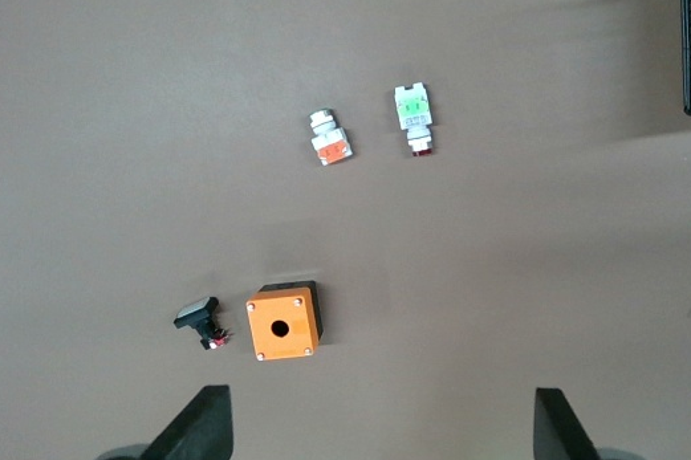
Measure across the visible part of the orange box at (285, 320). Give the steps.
Actual size ≈ 8.3 cm
Opposite edges: (250, 324), (319, 317)
Size in the image = √((319 − 250)² + (324 − 317)²) = 69 px
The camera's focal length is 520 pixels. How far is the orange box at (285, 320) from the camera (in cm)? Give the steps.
Distance = focal length × actual size / size in the image = 520 × 8.3 / 69 = 62.6 cm
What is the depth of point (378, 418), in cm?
70.7
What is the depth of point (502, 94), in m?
0.62
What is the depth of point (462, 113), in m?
0.63
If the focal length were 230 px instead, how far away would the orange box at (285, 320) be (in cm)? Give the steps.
Distance = focal length × actual size / size in the image = 230 × 8.3 / 69 = 27.7 cm
